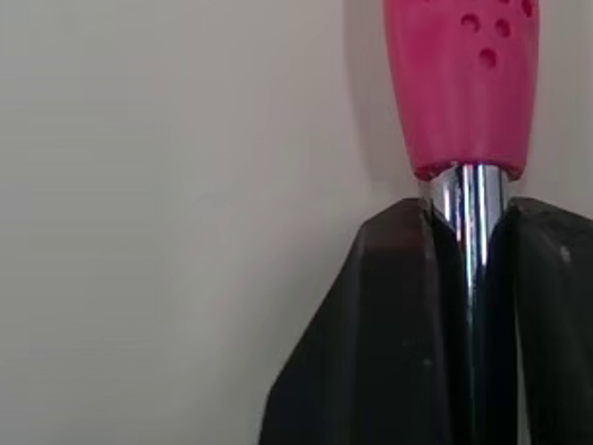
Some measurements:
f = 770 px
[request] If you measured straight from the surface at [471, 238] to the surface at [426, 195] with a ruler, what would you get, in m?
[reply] 0.010
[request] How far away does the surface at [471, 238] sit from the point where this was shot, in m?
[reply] 0.090
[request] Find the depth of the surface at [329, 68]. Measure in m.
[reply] 0.104
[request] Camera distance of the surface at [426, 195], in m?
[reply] 0.098
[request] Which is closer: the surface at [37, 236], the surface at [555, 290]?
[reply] surface at [555, 290]
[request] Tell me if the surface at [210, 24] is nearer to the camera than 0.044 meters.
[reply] nope
